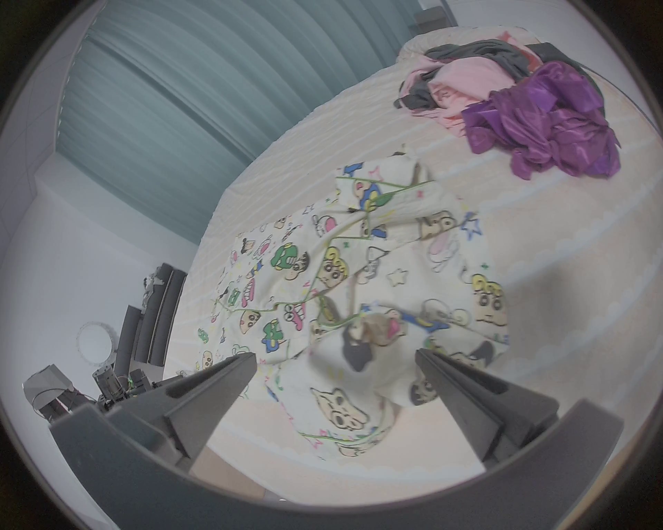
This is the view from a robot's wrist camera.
> Which has the larger distance to the camera, the spot at (224,264) or the spot at (252,300)? Tell me briefly.
The spot at (224,264) lies farther out.
> What's the camera depth reading for the spot at (219,303)? Tell me briefly.
About 16.0 inches.
> Guess how far the spot at (477,286) is from the lens. Tell me briefly.
It's about 5.1 inches away.
> Where along the depth axis is the spot at (476,362), counting from the camera? Tell me briefly.
Approximately 3.9 inches.
> How far back from the lens is the spot at (288,137)? Tell me briefly.
The camera is 31.7 inches from the spot at (288,137).
> what is distance of the spot at (296,326) to the camera
Tell me briefly.
9.0 inches from the camera.
